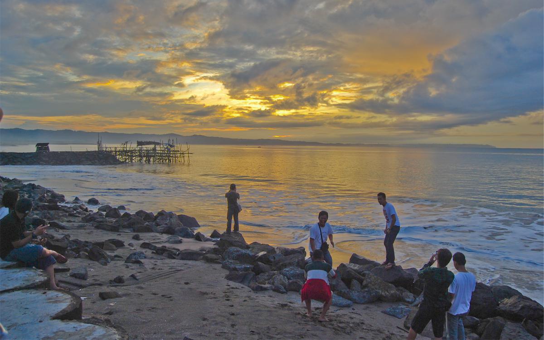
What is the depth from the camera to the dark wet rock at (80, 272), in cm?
726.2
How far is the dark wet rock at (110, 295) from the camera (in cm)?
631.2
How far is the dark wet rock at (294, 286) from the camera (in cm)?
802.3
